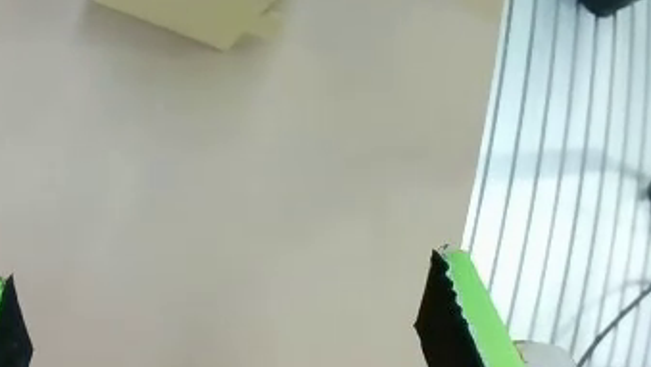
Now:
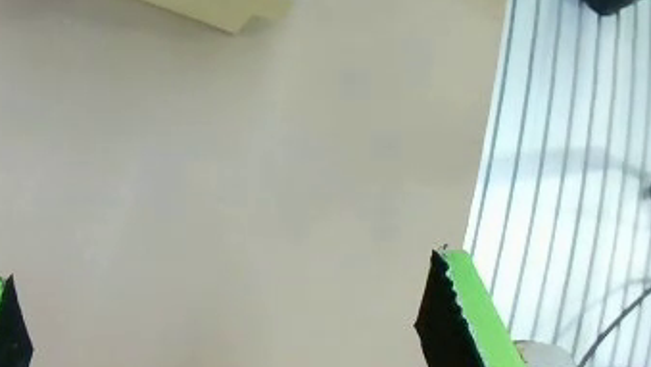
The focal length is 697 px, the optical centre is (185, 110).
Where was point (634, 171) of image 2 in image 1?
[631, 173]
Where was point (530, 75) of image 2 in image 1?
[527, 78]
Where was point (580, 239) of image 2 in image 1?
[577, 241]
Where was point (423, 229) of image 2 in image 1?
[419, 233]
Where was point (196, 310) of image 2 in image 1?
[194, 315]
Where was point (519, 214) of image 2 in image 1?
[516, 216]
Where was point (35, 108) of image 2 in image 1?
[32, 114]
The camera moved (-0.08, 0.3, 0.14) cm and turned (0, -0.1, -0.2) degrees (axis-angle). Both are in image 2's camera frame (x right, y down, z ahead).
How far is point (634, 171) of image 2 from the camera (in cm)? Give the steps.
Match in image 1: (631, 173)
Lens distortion: too large to triangulate
Depth by eye ≈ 63.5 cm
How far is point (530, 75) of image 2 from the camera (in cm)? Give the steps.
Match in image 1: (527, 78)
Lens distortion: too large to triangulate
Depth by eye ≈ 62.3 cm
